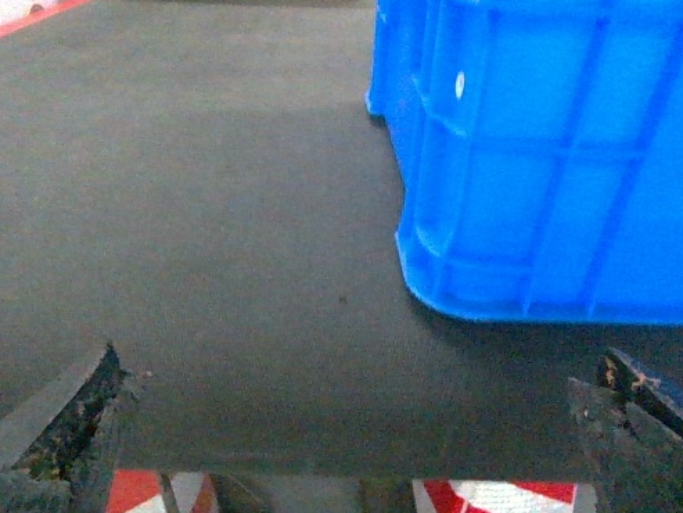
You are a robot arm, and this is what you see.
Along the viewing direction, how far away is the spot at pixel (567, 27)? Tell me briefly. The camera is 19.8 cm from the spot at pixel (567, 27).
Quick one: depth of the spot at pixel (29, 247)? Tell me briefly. The depth is 30.9 cm.
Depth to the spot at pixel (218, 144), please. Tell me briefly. It's 44.3 cm away.
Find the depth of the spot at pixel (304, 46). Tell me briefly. Maybe 75.6 cm.
